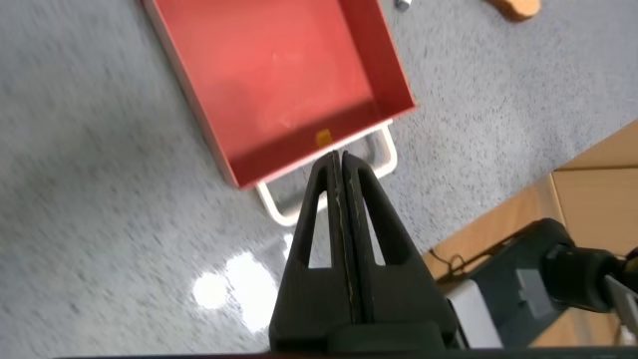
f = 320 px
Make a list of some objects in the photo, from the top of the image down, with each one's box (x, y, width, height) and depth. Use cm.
- silver metal object: [516, 269, 37, 50]; 48.7 cm
- silver metal object: [447, 280, 55, 68]; 45.0 cm

